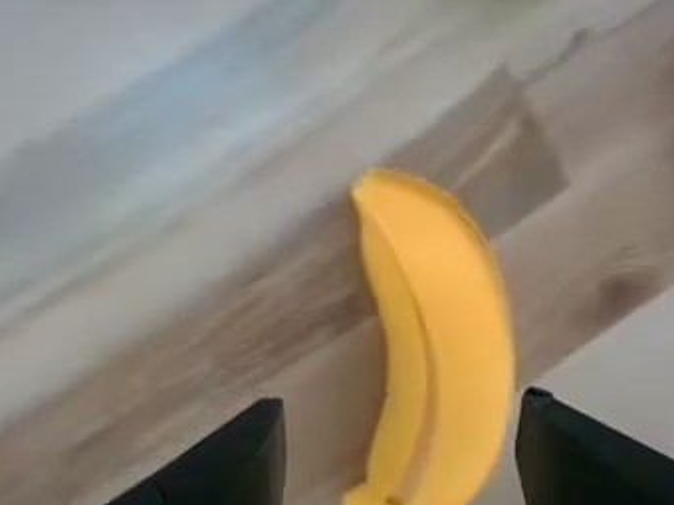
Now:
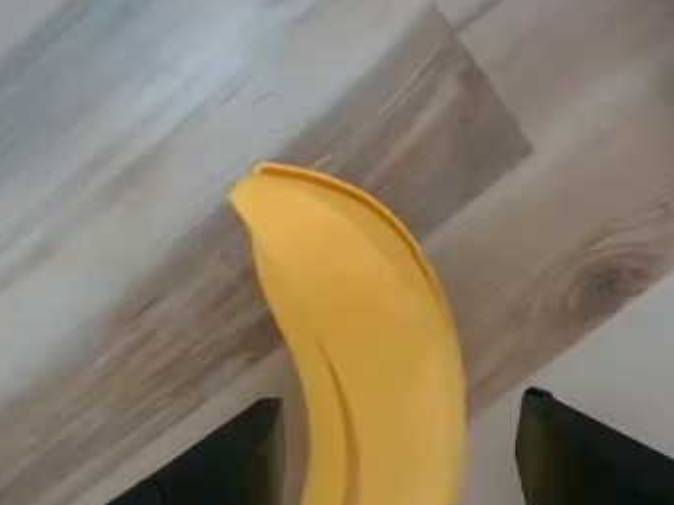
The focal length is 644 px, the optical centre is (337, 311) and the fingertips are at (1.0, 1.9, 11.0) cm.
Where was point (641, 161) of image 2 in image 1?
[650, 201]
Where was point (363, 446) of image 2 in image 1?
[443, 396]
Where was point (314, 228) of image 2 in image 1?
[420, 222]
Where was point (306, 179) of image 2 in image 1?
[410, 184]
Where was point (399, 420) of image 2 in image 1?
[472, 377]
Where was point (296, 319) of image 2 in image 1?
[398, 292]
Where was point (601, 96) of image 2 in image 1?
[625, 148]
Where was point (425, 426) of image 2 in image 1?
[490, 385]
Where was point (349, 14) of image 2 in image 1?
[442, 65]
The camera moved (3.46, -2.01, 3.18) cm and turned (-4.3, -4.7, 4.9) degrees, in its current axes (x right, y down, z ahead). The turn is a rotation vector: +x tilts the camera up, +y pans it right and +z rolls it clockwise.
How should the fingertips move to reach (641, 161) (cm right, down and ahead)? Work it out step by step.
Same point in image 1: (650, 201)
Lens distortion: small
Without the rotation = (650, 201) rotated by (4.3, 4.7, -4.9) degrees = (711, 114)
Shift in x = 711 - 641 = 70 px
Pixels from centre = 711 - 337 = 374 px
Depth = (focal length · move right - pixels from centre · move ahead) / shift = (644 · 3.46 - 374 · 3.18) / 70 = (2228.24 - 1189.32) / 70 = 1038.92 / 70 = 14.8 cm
Right of the camera = (x - centre x) · depth / focal length = (641 - 337) · 14.8 / 644 = 7.0 cm
Down from the camera = (y - centre y) · depth / focal length = (161 - 311) · 14.8 / 644 = -3.4 cm
Offset = (right, down, depth) - fingertips = (7.0, -3.4, 14.8) - (1.0, 1.9, 11.0) = (6.0, -5.3, 3.8) cm
Would closing now pinch that exact spot? no
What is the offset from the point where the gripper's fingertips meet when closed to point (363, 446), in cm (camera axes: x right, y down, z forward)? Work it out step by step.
Same point in image 1: (443, 396)
Lens distortion: small
Without the rotation = (443, 396) rotated by (4.3, 4.7, -4.9) degrees = (502, 337)
Shift in x = 502 - 363 = 139 px
Pixels from centre = 502 - 337 = 165 px
Depth = (focal length · move right - pixels from centre · move ahead) / shift = (644 · 3.46 - 165 · 3.18) / 139 = (2228.24 - 524.7) / 139 = 1703.54 / 139 = 12.3 cm
Right of the camera = (x - centre x) · depth / focal length = (363 - 337) · 12.3 / 644 = 0.5 cm
Down from the camera = (y - centre y) · depth / focal length = (446 - 311) · 12.3 / 644 = 2.6 cm
Offset = (right, down, depth) - fingertips = (0.5, 2.6, 12.3) - (1.0, 1.9, 11.0) = (-0.5, 0.7, 1.3) cm
Would closing now pinch that exact spot? maybe
